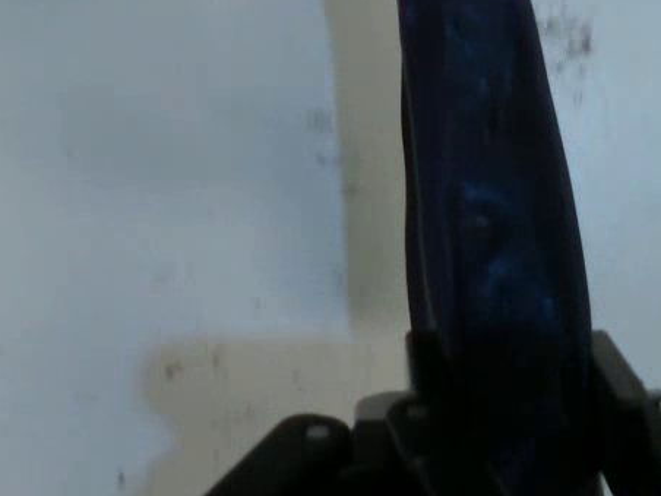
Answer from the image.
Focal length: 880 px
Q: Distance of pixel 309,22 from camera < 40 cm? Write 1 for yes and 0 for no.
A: 1
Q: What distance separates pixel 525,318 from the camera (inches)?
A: 6.1 in
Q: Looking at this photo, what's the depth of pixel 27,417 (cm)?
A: 31.3 cm
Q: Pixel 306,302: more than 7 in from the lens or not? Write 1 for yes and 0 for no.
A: 1
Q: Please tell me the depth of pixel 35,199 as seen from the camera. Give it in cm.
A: 31.3 cm
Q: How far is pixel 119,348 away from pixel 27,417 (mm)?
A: 40 mm
